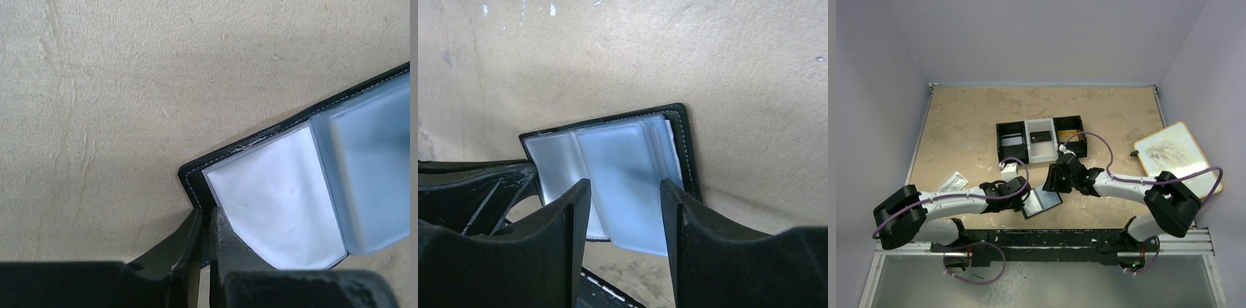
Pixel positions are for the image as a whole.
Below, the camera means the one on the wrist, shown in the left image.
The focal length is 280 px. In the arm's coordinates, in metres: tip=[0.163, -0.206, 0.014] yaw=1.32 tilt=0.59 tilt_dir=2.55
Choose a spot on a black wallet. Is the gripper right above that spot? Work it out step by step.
Black wallet: at (275, 200)
Spot straight below the gripper: (205, 209)
Gap right in the image ≈ 0.038 m
Gap up in the image ≈ 0.005 m
Image right, in the arm's axes = (cos(yaw), sin(yaw)) = (cos(1.32), sin(1.32)) = (0.248, 0.969)
Image up, in the arm's axes = (-sin(yaw), cos(yaw)) = (-0.969, 0.248)
Move = gap right * image right + gap up * image up = 0.038 * (0.248, 0.969) + 0.005 * (-0.969, 0.248) = (0.005, 0.038) m
New position = tip + move = (0.163, -0.206) + (0.005, 0.038) = (0.168, -0.168) m
Length of the move = sqrt(0.005^2 + 0.038^2) = 0.038 m
Lined up (within 0.02 m)? 0.038 >= 0.02, so no
